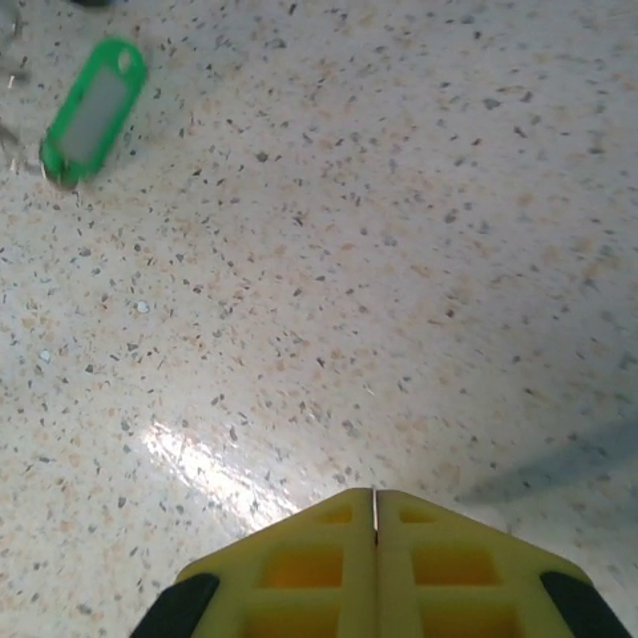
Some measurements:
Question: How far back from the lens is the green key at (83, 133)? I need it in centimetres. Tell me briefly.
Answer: Seen from the camera, the green key at (83, 133) lies at a depth of 17.1 centimetres.

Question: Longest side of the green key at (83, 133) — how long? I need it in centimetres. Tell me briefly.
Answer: Tip to tip, the green key at (83, 133) measures about 5.4 centimetres.

